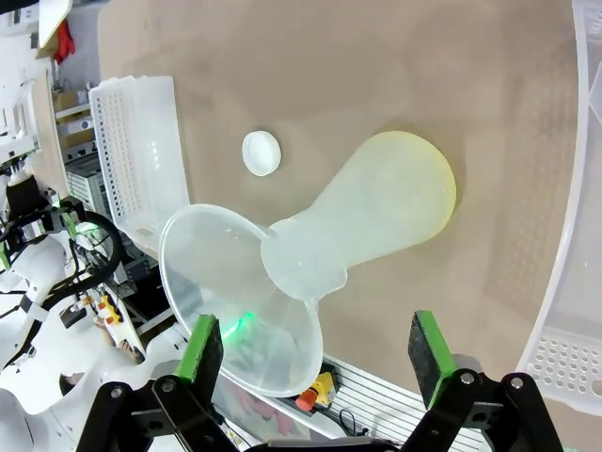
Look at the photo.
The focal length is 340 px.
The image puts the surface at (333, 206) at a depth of twenty centimetres.
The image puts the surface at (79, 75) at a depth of two hundred seventy-nine centimetres.
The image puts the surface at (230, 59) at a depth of thirty-eight centimetres.
